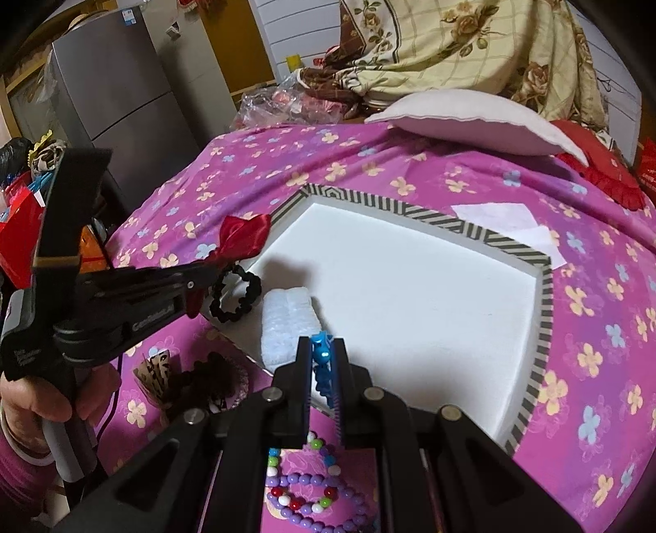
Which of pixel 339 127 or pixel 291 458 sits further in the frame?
pixel 339 127

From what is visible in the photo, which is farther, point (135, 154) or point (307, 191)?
point (135, 154)

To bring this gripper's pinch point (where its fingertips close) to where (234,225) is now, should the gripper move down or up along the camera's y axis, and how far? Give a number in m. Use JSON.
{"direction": "up", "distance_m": 0.085}

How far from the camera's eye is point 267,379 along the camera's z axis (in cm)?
21.4

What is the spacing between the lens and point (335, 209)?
13.37 inches

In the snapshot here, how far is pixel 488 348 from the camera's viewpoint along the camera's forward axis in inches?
7.02

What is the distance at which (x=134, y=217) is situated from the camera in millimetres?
574

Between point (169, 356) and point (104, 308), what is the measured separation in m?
0.179

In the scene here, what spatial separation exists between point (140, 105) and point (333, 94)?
99.2cm

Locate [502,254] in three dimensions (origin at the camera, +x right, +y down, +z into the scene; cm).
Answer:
(20.1, -2.8, 21.7)

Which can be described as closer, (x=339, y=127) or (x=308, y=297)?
(x=308, y=297)

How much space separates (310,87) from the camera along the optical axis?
0.677m

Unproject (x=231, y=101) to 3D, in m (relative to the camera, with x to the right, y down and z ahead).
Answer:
(-0.510, -1.078, 1.166)

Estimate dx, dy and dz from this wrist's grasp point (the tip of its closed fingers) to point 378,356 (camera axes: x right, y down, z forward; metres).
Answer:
(0.052, 0.029, 0.074)

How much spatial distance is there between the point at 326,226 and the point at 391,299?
0.138m

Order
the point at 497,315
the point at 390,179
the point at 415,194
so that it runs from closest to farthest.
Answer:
the point at 497,315, the point at 415,194, the point at 390,179

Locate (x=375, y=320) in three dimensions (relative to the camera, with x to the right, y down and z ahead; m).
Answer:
(0.055, 0.037, 0.225)

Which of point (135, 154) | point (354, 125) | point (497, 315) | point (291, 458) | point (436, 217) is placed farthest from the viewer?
point (135, 154)

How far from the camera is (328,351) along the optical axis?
4.54 inches

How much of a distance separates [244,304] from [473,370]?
234 mm

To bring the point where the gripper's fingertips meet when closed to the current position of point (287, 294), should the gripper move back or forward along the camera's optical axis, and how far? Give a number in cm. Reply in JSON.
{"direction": "forward", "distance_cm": 9.1}

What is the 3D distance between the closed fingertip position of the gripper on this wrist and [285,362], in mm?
62

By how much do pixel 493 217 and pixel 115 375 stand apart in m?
0.437

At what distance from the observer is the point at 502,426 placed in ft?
0.430

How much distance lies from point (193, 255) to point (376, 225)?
279 millimetres

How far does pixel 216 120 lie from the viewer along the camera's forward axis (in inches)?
52.38

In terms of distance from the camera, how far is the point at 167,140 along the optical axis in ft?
3.416
